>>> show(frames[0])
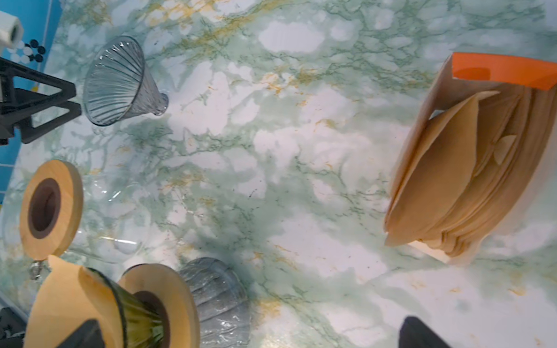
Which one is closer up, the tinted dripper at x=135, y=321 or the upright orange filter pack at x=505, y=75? The closer one is the upright orange filter pack.
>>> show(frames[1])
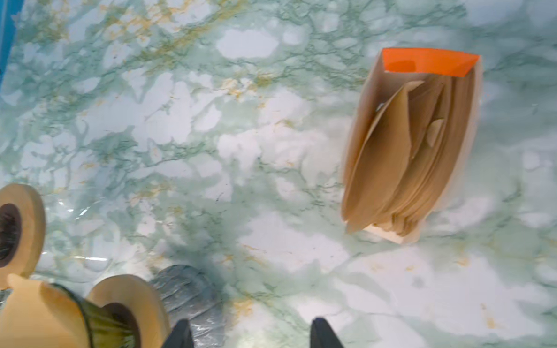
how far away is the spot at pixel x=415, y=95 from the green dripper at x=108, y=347 roughly 25.3 centimetres
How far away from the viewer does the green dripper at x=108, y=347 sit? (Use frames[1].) That's 20.5 centimetres.
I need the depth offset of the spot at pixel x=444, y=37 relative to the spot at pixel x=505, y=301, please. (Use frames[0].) That's about 4.4 centimetres.
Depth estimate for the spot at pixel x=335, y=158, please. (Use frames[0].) Approximately 32.2 centimetres.
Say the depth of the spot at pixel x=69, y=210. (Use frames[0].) The depth is 29.9 centimetres.
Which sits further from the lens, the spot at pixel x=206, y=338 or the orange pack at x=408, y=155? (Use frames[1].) The spot at pixel x=206, y=338 is further.
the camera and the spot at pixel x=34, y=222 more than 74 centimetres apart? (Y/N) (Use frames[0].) N.
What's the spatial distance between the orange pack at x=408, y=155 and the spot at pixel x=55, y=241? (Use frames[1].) Straight line: 49.3 centimetres.
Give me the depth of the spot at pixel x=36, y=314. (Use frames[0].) Roughly 21.6 centimetres.
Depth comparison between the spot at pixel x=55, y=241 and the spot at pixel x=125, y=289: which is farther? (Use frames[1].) It's the spot at pixel x=55, y=241.
